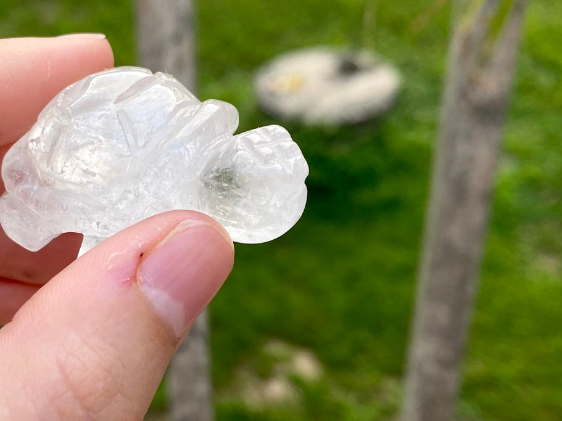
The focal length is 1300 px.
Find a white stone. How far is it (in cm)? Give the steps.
Location: (145, 164)
Edge pixels: (4, 161), (305, 167)
Size in the image = √((305 - 4)² + (167 - 161)²) = 301 px
Real size ≈ 3.9 cm
Depth = focal length · real size / size in the image = 1300 · 3.9 / 301 = 16.8 cm
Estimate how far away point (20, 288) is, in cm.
20.8
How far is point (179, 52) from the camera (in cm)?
23.0
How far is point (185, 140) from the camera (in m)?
0.166
